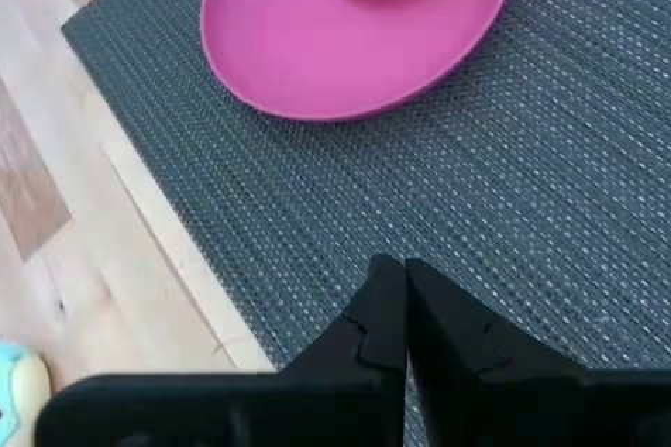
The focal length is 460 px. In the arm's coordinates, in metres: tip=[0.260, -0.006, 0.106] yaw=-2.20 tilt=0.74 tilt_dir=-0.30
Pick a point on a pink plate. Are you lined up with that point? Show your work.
Pink plate: pixel (322, 52)
Where the gripper would land if lowered straight down: (456, 316)
Gap right in the picture ≈ -0.070 m
Gap up in the picture ≈ 0.159 m
Picture right, in the arm's axes = (cos(yaw), sin(yaw)) = (cos(-2.20), sin(-2.20)) = (-0.589, -0.808)
Picture up, in the arm's axes = (-sin(yaw), cos(yaw)) = (0.808, -0.589)
Move = gap right × picture right + gap up × picture up = -0.070 × (-0.589, -0.808) + 0.159 × (0.808, -0.589) = (0.170, -0.037) m
Target = tip + move = (0.260, -0.006) + (0.170, -0.037) = (0.430, -0.043) m
Distance to move = √(0.170² + (-0.037)²) = 0.174 m
Lined up (within 0.02 m)? 0.174 ≥ 0.02, so no
